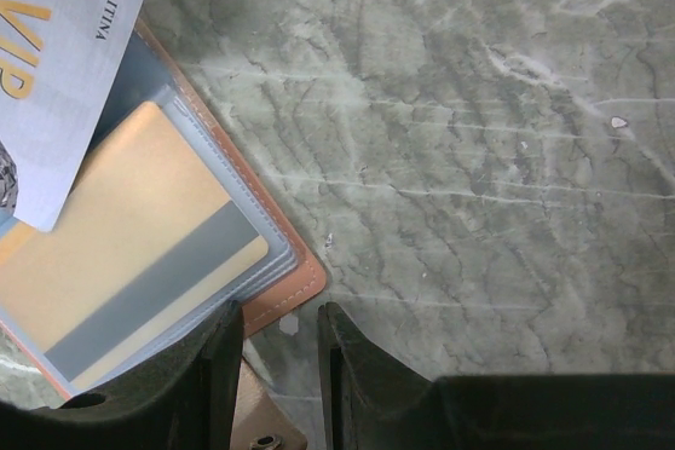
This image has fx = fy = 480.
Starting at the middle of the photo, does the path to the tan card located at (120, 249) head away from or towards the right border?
away from
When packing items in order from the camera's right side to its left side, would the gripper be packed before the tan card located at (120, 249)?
yes
